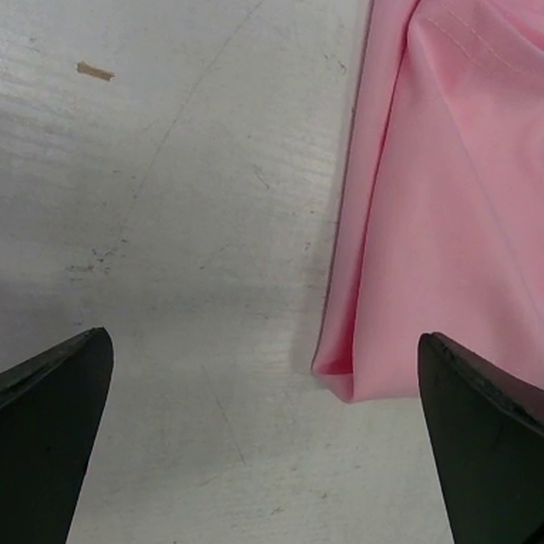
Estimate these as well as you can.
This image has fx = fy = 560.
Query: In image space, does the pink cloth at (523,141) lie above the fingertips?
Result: yes
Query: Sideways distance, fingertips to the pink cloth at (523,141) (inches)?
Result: 4.4 in to the right
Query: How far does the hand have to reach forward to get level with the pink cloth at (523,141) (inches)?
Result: approx. 5.0 in
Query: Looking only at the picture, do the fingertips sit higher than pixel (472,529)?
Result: yes
